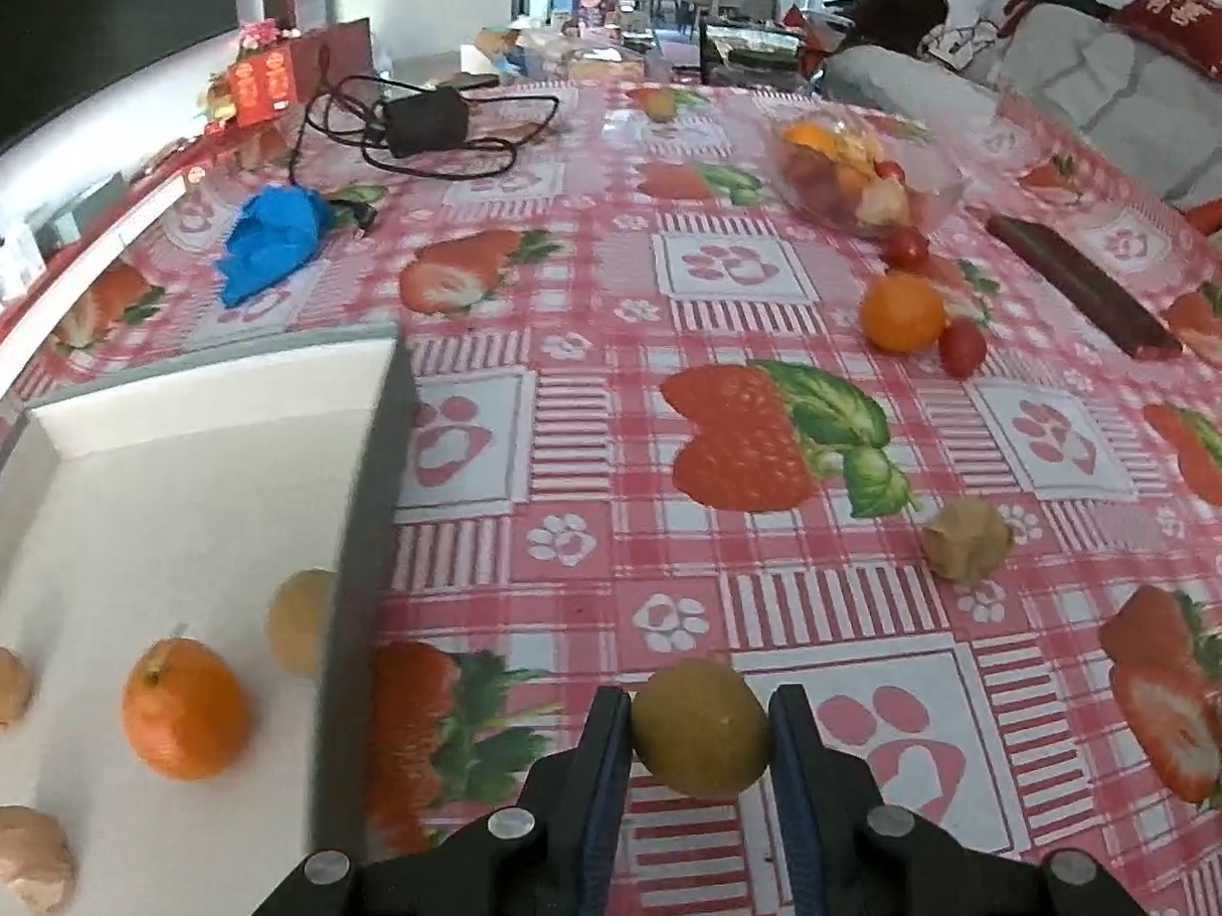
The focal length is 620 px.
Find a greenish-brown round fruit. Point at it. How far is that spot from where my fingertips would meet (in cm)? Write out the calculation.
Where the fingertips would meet: at (695, 711), depth ≈ 13.1 cm
Greenish-brown round fruit: at (702, 728), depth ≈ 10.4 cm
Ahead = object depth − fingertip depth = 10.4 − 13.1 = -2.7 cm
Right of the fingertips ≈ 0.1 cm
Down from the fingertips ≈ -0.4 cm
Total distance = √(ahead² + right² + down²) = √((-2.7)² + 0.1² + (-0.4)²) = 2.7 cm
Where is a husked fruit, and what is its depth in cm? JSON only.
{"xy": [963, 538], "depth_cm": 16.7}
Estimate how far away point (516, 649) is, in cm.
15.5
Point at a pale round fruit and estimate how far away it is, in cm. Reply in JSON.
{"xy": [301, 622], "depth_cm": 12.7}
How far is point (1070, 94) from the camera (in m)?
1.377
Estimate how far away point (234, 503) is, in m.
0.168
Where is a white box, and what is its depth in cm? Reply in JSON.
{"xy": [210, 427], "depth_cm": 18.6}
